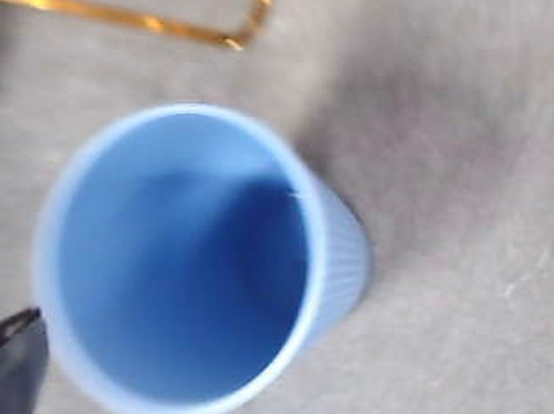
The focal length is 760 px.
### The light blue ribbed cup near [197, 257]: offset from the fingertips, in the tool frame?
Left: 4.8 centimeters, then down: 5.6 centimeters, then forward: 15.0 centimeters

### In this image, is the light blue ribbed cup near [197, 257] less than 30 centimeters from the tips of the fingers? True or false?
True

